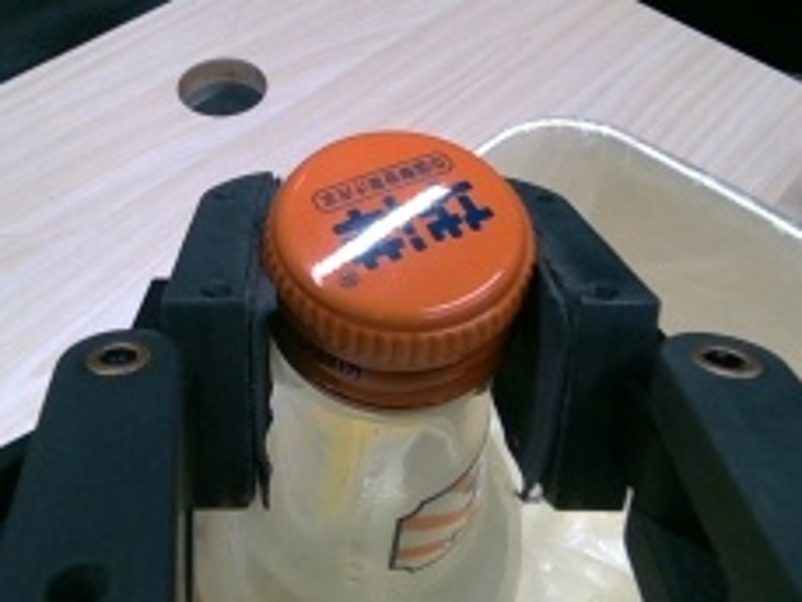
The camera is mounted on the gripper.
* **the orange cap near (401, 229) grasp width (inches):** 1.1
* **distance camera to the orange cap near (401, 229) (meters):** 0.086
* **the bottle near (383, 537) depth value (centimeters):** 9.6
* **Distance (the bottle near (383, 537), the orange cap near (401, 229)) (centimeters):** 4.1
